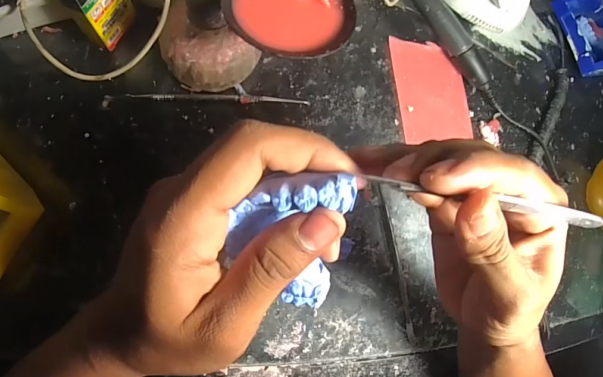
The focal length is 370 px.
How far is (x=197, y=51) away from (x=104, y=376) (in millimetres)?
205

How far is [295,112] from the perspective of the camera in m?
0.29

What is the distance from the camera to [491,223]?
0.410 feet

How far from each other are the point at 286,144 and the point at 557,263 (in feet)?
0.48

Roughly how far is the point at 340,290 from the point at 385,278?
40 millimetres

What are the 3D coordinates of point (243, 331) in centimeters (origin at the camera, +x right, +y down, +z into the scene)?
(-2.2, 5.5, 13.2)

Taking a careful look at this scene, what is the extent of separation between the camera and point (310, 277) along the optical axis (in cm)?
16.0

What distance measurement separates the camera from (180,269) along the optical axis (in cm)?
11.9

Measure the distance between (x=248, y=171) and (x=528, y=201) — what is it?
0.12 m

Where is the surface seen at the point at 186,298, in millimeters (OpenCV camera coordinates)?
(-42, 40, 125)

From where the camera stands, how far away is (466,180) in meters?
0.12

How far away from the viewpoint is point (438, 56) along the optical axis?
1.046 feet

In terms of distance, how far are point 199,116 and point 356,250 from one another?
161mm

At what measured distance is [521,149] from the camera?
33.5 cm

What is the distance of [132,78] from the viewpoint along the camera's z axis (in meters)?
0.26

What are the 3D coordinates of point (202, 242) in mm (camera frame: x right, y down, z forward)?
(-34, 19, 123)

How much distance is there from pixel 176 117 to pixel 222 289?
0.575 feet

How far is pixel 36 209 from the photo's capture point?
215mm
